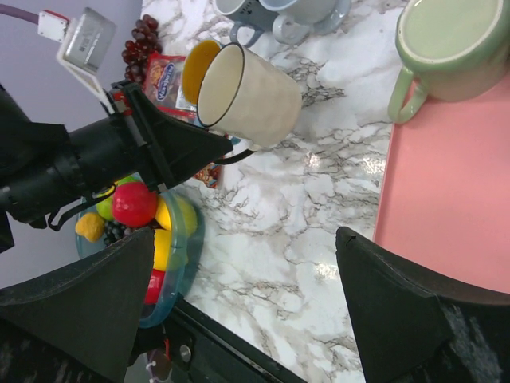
1. Give the straight-line distance between the pink tray seen at [443, 217] and the tool tip. Measure in centimetres.
25.8 cm.
2. if the hand moves 40 cm straight ahead, does it still fall short of the white mug seen at [249, 100]
Yes or no?
No.
3. How far apart are the jaw tips and the pale green mug seen at [452, 43] in centimetres?
22.7 cm.
